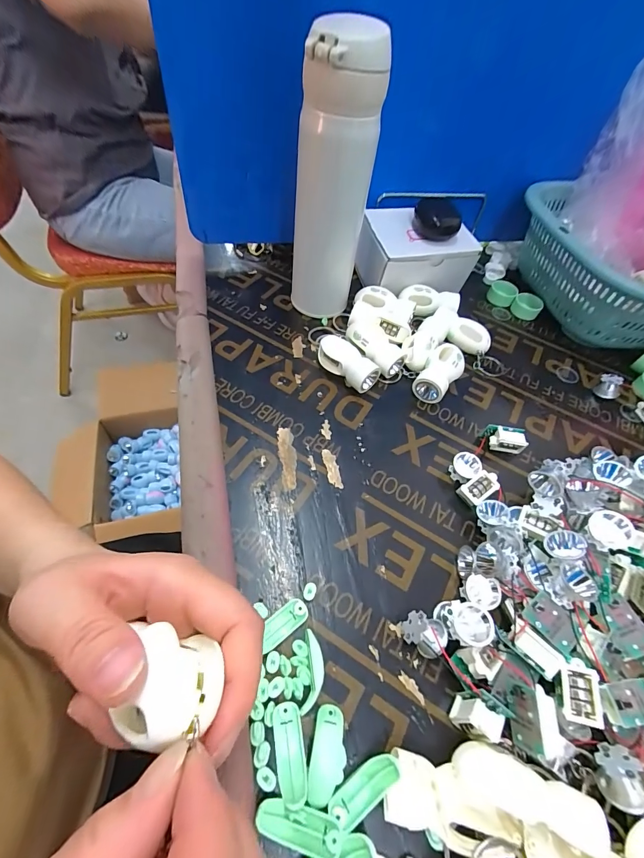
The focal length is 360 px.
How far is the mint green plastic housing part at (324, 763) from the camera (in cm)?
19.3
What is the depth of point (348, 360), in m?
0.337
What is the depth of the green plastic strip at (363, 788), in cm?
18.7
